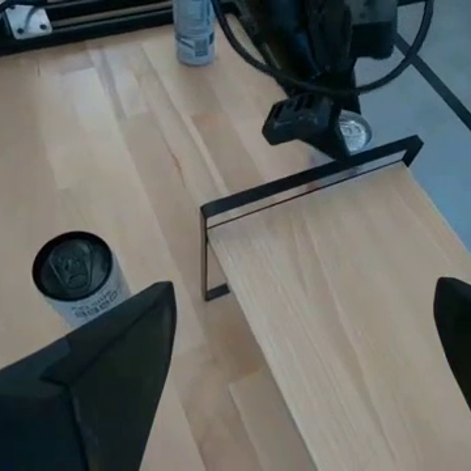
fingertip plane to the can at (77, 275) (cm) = 17.0
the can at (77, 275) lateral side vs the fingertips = left
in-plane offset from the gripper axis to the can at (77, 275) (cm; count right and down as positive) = -13.9, 7.6
